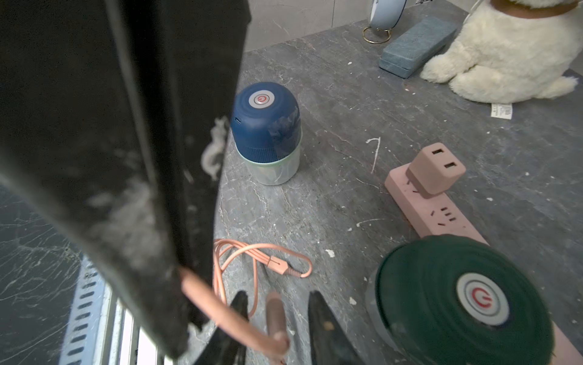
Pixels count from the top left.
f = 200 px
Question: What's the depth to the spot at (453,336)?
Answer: about 11.4 centimetres

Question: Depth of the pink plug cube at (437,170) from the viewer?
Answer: about 20.9 centimetres

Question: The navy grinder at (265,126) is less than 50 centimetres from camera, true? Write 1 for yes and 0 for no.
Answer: 1

